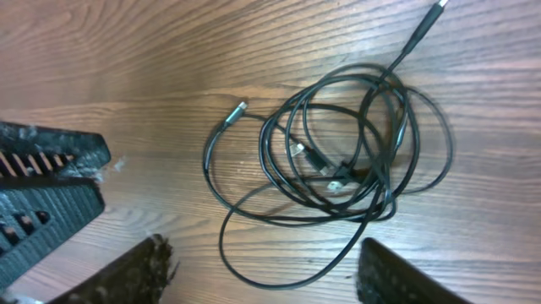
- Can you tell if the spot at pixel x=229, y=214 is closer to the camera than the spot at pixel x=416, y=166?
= nope
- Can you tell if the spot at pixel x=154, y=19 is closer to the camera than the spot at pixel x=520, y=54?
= nope
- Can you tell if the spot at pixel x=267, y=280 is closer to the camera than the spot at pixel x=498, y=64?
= nope
